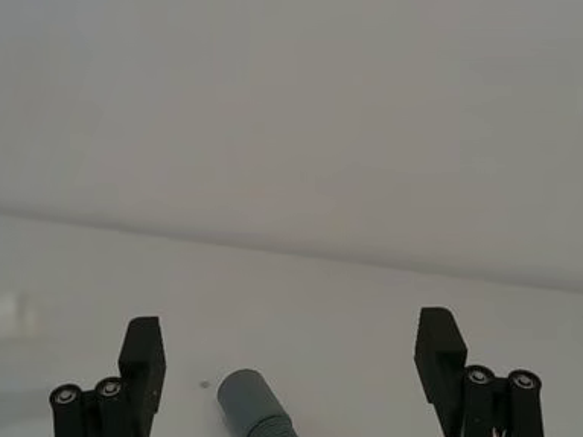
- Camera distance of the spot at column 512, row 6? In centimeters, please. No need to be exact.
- 37 centimeters
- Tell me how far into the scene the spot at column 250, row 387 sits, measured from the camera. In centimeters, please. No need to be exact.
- 29 centimeters
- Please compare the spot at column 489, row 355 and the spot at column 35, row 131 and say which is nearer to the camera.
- The spot at column 489, row 355
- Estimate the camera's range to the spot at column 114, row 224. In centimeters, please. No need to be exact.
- 50 centimeters
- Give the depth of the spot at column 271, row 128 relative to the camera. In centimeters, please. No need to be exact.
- 43 centimeters
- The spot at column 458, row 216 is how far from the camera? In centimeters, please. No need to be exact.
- 44 centimeters
